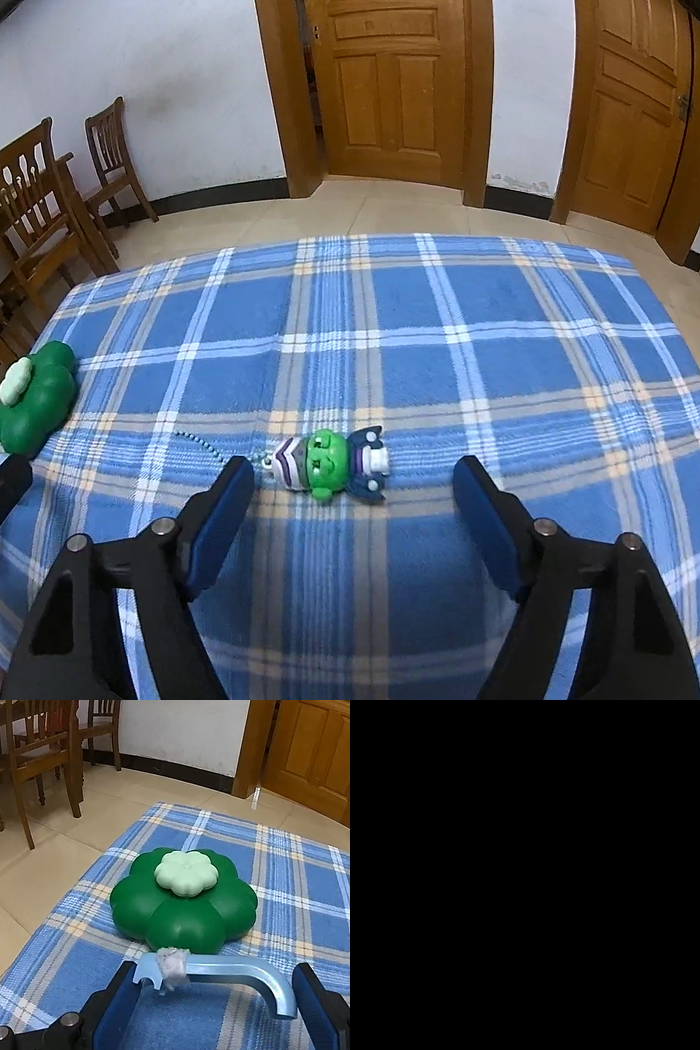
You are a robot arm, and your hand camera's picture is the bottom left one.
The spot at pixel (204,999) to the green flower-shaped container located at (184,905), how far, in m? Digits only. 0.055
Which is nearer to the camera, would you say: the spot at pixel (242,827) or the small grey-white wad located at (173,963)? small grey-white wad located at (173,963)
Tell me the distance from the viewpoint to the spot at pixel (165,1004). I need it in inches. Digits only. 5.1
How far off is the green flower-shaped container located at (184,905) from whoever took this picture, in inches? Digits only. 6.0
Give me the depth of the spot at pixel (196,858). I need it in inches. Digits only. 6.6
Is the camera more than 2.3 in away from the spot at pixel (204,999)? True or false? true
